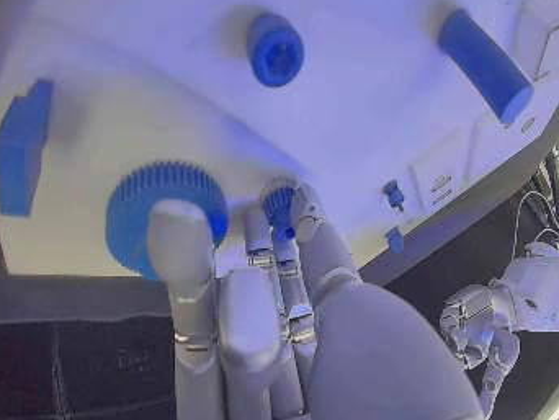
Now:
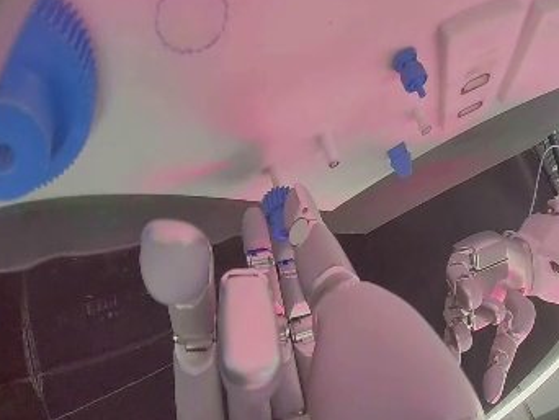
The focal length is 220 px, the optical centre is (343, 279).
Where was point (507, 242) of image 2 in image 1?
[490, 291]
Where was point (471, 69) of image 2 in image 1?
[436, 178]
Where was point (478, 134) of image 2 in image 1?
[457, 204]
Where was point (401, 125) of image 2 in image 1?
[393, 217]
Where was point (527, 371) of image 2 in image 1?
[543, 403]
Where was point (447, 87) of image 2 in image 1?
[421, 192]
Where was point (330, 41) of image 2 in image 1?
[345, 192]
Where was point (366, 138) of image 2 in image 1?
[368, 231]
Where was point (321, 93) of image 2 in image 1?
[339, 216]
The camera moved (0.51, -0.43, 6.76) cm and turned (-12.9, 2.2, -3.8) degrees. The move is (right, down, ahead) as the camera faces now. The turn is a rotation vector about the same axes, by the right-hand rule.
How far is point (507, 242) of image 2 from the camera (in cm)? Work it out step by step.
Same point in image 1: (490, 291)
Lens distortion: too large to triangulate
Depth by eye ~ 19.6 cm
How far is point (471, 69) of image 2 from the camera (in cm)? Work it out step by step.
Same point in image 1: (436, 178)
Lens distortion: too large to triangulate
Depth by eye ~ 10.0 cm
